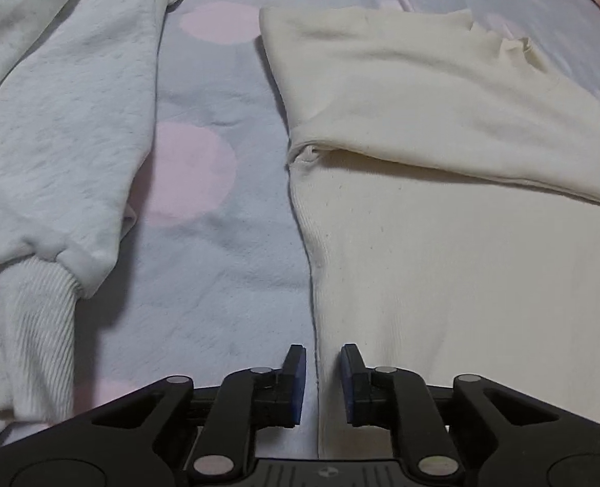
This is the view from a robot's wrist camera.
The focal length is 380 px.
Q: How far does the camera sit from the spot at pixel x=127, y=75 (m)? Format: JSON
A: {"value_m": 0.192}
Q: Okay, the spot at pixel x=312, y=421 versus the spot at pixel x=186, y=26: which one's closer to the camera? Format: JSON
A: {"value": "spot at pixel x=312, y=421"}
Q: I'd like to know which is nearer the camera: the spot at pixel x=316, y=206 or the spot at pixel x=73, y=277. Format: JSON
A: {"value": "spot at pixel x=73, y=277"}
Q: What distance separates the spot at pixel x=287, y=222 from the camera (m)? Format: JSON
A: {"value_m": 0.195}
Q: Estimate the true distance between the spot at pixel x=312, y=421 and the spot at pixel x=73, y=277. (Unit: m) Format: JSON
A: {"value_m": 0.115}
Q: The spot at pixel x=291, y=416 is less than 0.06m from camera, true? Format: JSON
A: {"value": false}
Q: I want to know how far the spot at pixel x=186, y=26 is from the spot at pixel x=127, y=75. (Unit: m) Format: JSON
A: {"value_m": 0.090}
